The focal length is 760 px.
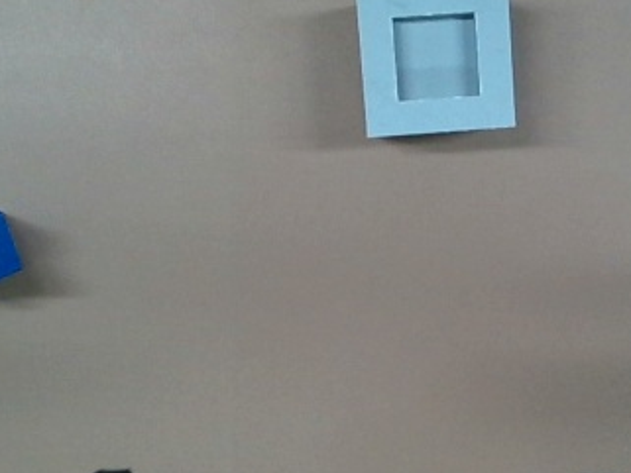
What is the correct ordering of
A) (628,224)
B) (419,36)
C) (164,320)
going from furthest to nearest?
(164,320) → (628,224) → (419,36)

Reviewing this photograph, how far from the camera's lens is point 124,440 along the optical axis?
0.589 m

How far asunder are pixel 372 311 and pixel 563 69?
0.724 ft

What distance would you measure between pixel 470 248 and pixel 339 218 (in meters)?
0.097

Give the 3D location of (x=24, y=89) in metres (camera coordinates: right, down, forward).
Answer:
(-0.200, -0.103, 0.553)

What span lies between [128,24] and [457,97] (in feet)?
0.783

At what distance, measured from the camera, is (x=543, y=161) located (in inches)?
20.68

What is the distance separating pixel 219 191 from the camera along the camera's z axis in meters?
0.552

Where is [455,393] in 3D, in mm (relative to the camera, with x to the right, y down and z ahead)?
(105, 117, 559)

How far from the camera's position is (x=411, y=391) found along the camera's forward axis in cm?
56.2

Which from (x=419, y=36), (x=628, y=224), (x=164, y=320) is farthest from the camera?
(x=164, y=320)

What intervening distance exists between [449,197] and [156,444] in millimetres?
285

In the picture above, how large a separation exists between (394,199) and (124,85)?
204mm

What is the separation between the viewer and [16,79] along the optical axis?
0.553 m

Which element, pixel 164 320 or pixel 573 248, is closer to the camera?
pixel 573 248

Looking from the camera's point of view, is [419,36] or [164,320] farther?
[164,320]

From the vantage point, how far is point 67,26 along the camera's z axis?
1.782ft

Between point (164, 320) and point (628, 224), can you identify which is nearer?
point (628, 224)

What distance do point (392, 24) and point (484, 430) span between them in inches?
12.11

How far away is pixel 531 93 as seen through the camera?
518mm

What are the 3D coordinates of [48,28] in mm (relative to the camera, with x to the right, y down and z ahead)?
(-182, -144, 545)

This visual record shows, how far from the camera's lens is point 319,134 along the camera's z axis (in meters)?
0.538

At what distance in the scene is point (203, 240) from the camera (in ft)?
1.833
